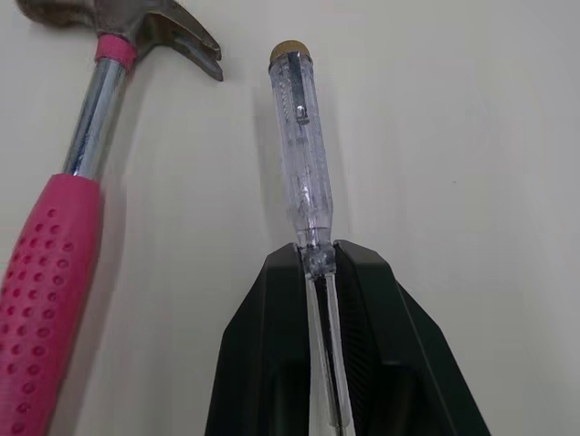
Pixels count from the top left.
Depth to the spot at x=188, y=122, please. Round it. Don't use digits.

Thirteen centimetres.

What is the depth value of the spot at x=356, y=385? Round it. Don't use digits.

Seven centimetres.

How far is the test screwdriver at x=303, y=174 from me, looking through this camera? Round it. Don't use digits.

Ten centimetres.

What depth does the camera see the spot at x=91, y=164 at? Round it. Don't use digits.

Eleven centimetres.

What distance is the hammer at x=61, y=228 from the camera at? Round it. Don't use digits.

Ten centimetres.

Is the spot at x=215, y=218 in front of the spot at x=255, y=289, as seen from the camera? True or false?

False.

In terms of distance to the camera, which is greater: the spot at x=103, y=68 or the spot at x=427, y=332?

The spot at x=103, y=68.

